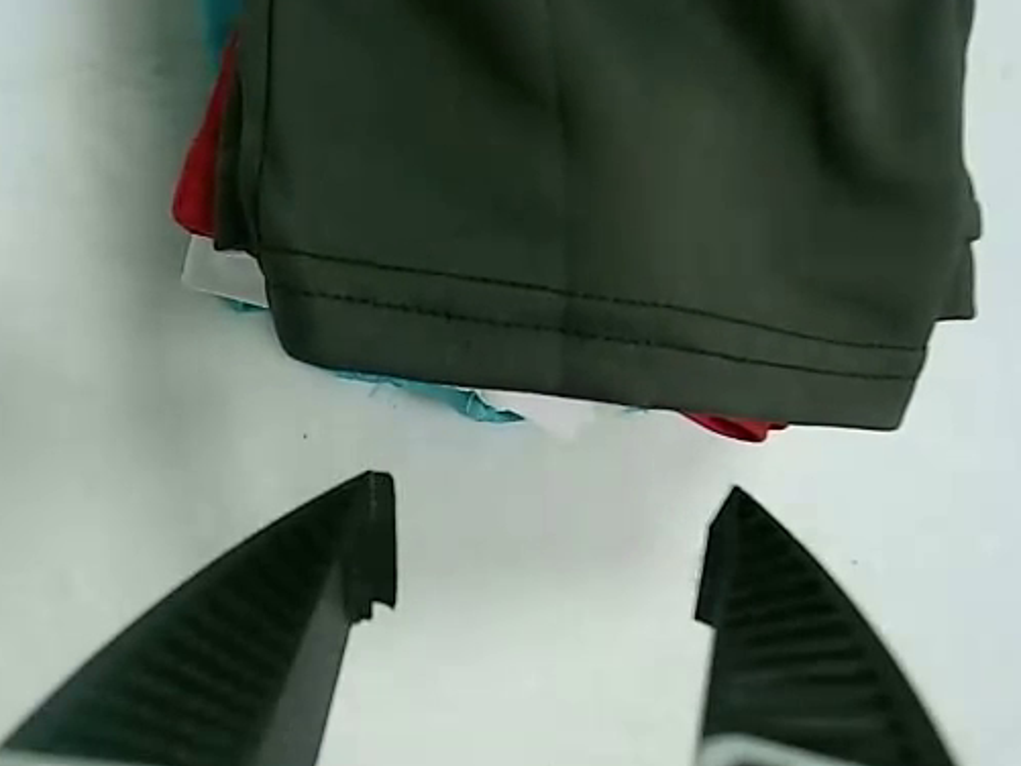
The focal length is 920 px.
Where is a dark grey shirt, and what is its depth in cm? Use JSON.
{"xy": [612, 108], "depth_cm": 15.0}
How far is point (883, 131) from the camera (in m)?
0.179
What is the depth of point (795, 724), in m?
0.089
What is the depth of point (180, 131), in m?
0.226
